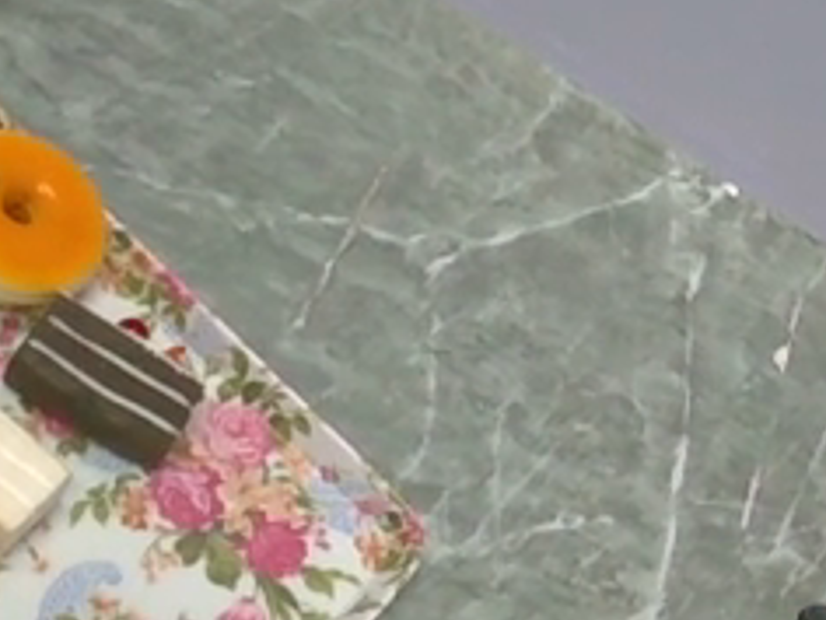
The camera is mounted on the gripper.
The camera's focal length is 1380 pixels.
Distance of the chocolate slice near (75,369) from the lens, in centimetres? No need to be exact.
50 centimetres
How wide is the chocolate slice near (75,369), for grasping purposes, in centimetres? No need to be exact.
4 centimetres
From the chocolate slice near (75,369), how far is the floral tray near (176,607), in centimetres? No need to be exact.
9 centimetres
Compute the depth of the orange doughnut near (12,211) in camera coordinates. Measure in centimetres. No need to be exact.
51 centimetres
